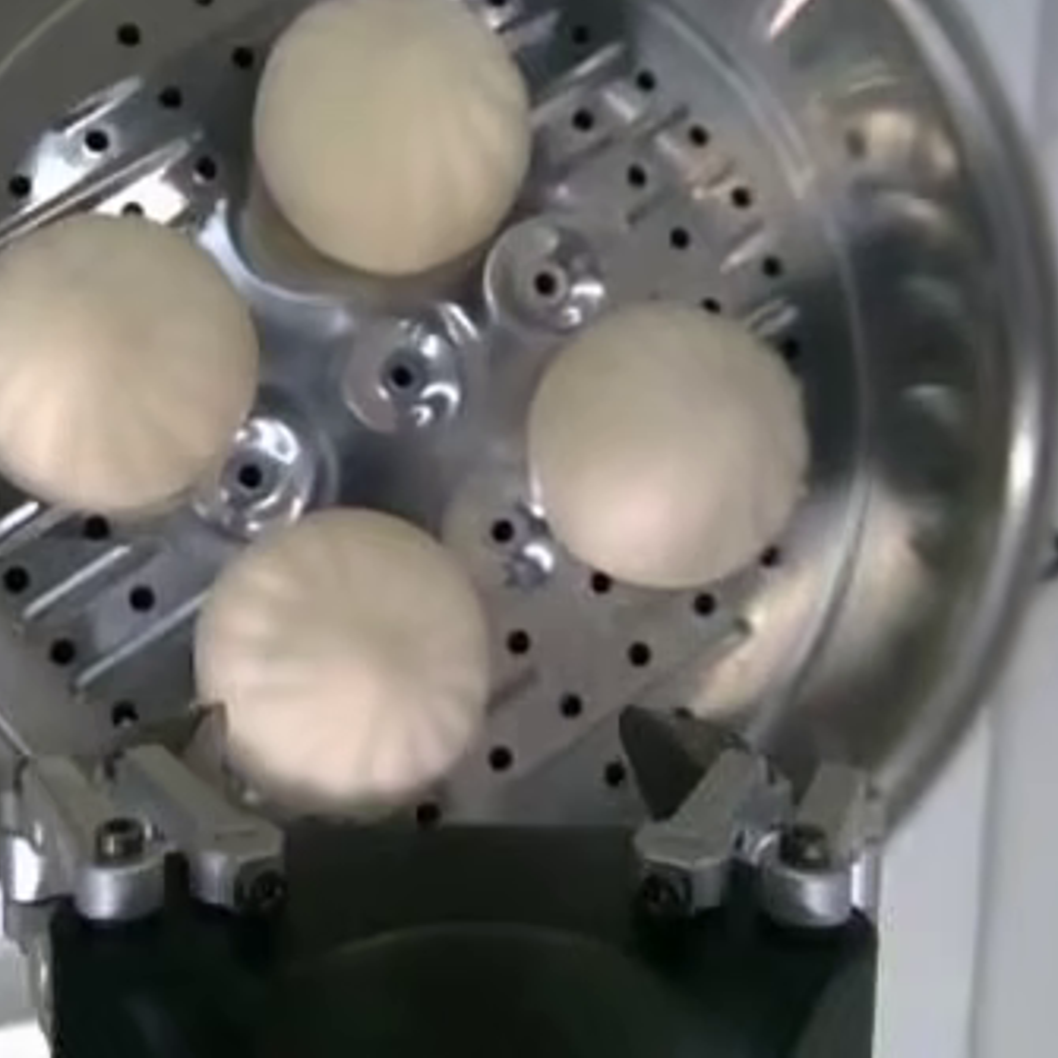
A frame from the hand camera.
* **the cream-white round baozi near 390,102_width:** 3 inches
* **camera depth of the cream-white round baozi near 390,102:** 10 inches
